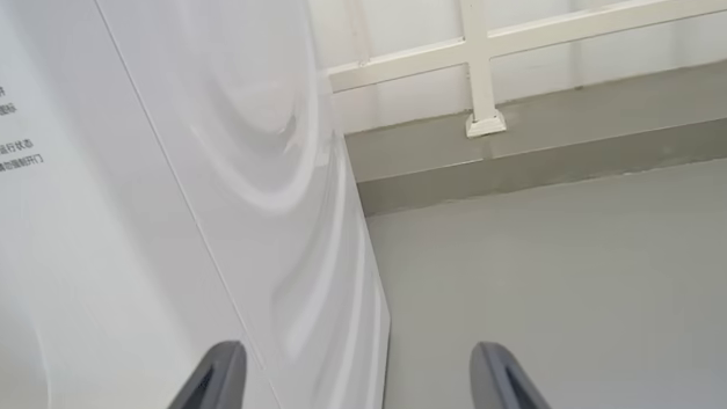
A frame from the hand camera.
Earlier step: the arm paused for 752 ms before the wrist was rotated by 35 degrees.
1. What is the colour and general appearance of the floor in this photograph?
Plain, smooth grey
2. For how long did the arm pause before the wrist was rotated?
752 ms
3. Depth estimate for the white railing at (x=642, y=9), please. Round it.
112 centimetres
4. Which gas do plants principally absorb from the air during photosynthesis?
Carbon dioxide
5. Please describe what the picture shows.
The picture shows two dark gripper fingers at the lower edge, a glossy white panelled object with a rippled side and printed Chinese characters on the left, and a pale railing above a grey ledge in the background.
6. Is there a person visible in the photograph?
No, there is not.
